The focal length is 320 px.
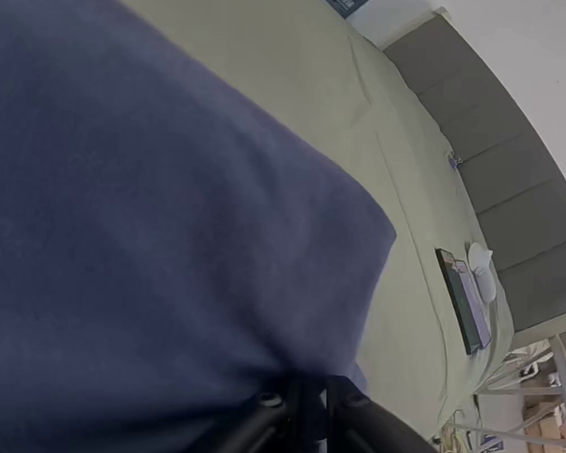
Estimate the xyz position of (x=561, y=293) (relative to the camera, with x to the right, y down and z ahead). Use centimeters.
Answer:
(64.6, 15.2, 53.8)

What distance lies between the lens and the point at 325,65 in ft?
1.308

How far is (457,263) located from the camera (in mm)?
481

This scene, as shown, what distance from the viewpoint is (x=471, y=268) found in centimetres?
57.3

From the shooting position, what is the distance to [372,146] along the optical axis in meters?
0.386

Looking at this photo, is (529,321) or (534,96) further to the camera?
(534,96)

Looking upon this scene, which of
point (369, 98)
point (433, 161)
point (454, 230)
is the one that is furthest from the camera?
point (433, 161)

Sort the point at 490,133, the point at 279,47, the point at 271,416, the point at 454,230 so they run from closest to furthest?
the point at 271,416, the point at 279,47, the point at 454,230, the point at 490,133

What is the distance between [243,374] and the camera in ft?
0.319

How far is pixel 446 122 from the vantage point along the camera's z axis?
2.772ft

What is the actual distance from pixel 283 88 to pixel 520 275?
71.1 cm

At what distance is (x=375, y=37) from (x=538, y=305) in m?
1.146

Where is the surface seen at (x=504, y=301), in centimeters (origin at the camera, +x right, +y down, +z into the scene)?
(51.3, 17.2, 60.7)

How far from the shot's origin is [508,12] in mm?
984

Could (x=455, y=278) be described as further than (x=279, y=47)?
Yes

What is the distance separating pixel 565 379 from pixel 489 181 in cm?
53.7

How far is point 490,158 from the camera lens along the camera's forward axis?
73.4 centimetres

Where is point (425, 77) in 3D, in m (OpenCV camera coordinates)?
(0.470, -0.514, 0.930)

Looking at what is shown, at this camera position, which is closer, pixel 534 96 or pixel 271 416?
pixel 271 416

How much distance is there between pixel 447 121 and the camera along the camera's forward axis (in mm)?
845

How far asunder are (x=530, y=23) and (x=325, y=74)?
1527 millimetres

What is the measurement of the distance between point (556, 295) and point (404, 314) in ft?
1.986

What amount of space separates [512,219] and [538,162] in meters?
0.178
